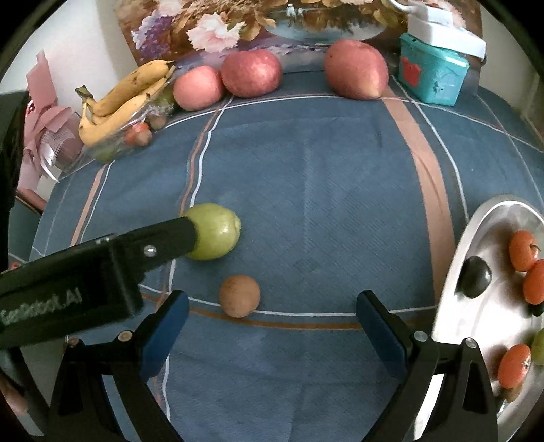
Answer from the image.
[request] Which one is more distant from the lens: point (126, 151) or point (382, 397)? Reply in plain English.
[reply] Point (126, 151) is the farther one.
[request] Of point (187, 130) and point (269, 271), which has the smaller depth? Reply in plain English.
[reply] That's point (269, 271).
[request] What depth does the camera see point (434, 253) at? Reply in plain English.
[reply] Close to 11.0 cm.
